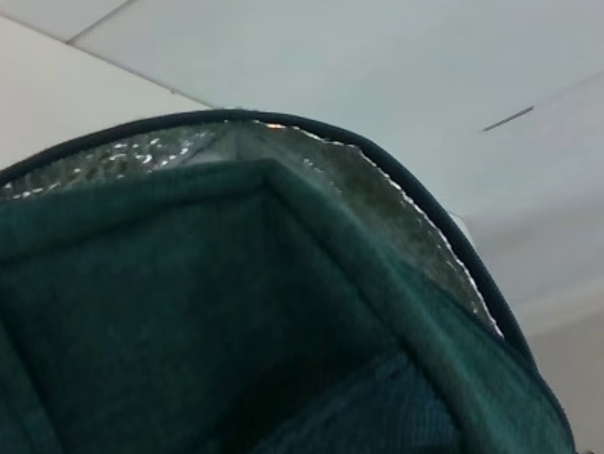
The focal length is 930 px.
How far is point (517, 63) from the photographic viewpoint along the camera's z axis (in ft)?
2.187

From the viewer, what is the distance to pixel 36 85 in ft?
1.583

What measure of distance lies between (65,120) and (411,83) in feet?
0.871

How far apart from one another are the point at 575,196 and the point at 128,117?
60.6 centimetres

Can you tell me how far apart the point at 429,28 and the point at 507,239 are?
0.558m

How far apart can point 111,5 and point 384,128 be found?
29.2cm

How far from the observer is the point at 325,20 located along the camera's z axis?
55.3 centimetres

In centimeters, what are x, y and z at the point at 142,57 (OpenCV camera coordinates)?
(-9.4, -9.9, 54.5)

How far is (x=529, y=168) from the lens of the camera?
2.915ft

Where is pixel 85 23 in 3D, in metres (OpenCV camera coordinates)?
(-0.116, -0.109, 0.499)

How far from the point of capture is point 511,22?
60.7cm

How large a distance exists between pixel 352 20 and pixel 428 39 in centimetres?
6.6

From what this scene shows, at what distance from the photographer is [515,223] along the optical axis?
41.41 inches

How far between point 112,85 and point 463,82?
26.5 centimetres

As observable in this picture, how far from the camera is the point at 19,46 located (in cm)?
48.1

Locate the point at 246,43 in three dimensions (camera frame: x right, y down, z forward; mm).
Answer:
(-33, -110, 558)

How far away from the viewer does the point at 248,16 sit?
0.529 m

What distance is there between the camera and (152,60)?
550 millimetres
